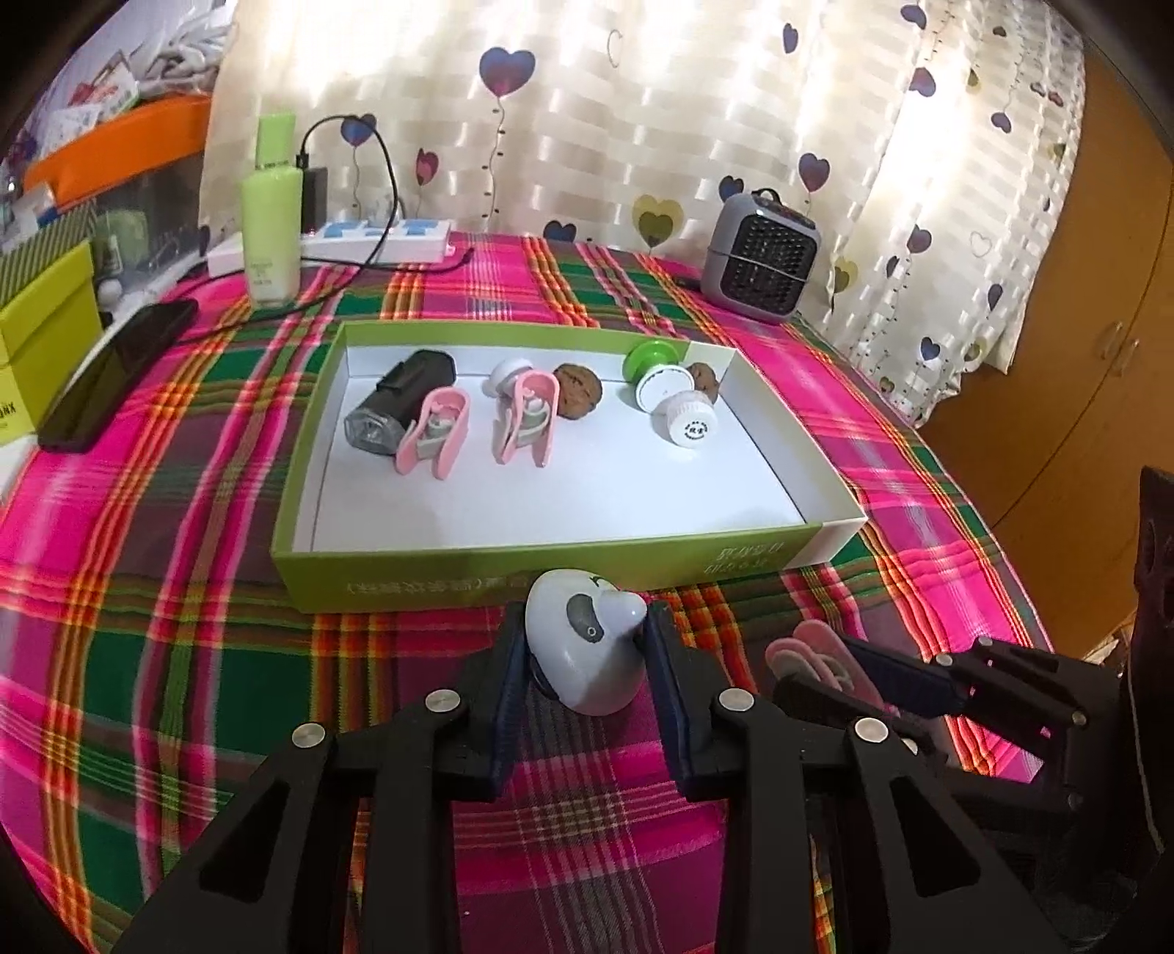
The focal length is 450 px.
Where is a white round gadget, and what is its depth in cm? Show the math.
Pixel: (690, 419)
Edges: (667, 426), (715, 412)
Size in pixels = √((715 - 667)² + (426 - 412)²) = 50 px
Real size ≈ 2.7 cm
Distance = focal length × real size / size in pixels = 450 × 2.7 / 50 = 24.3 cm
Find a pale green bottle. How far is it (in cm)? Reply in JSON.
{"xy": [271, 194], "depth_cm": 19.8}
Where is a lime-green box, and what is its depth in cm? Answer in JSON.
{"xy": [633, 508], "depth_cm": 20.4}
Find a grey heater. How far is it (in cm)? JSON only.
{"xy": [764, 246], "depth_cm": 37.8}
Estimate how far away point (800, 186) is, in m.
0.51
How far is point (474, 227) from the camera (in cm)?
47.1
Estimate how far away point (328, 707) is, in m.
0.11
